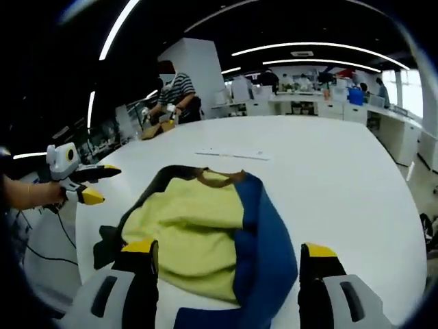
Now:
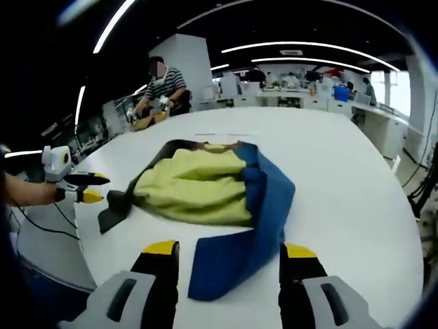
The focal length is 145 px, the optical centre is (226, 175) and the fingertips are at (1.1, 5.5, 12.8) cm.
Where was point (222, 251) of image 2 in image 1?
[206, 323]
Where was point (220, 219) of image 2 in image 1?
[205, 293]
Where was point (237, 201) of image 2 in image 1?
[227, 273]
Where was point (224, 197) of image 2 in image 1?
[209, 269]
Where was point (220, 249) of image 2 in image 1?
[204, 322]
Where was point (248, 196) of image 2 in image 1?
[237, 273]
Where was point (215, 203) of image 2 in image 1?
[200, 275]
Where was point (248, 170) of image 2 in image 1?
[242, 234]
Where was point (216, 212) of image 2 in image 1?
[202, 283]
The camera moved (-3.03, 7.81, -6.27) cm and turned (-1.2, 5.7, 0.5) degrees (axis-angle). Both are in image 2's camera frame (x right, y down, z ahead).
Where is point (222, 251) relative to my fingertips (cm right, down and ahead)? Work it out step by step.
In image 1: (206, 323)
Lens distortion: too large to triangulate
Estimated depth ≈ 15.5 cm
Right of the camera ≈ -0.5 cm
Down from the camera ≈ 8.9 cm
Offset = (right, down, depth) − fingertips = (-0.5, 8.9, 15.5) − (1.1, 5.5, 12.8) = (-1.6, 3.4, 2.7) cm
Would closing now pinch that exact spot? no
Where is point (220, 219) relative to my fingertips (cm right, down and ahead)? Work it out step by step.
In image 1: (205, 293)
Lens distortion: too large to triangulate
Estimated depth ≈ 19.8 cm
Right of the camera ≈ -0.9 cm
Down from the camera ≈ 6.2 cm
Offset = (right, down, depth) − fingertips = (-0.9, 6.2, 19.8) − (1.1, 5.5, 12.8) = (-2.0, 0.7, 7.0) cm
Would closing now pinch that exact spot? no
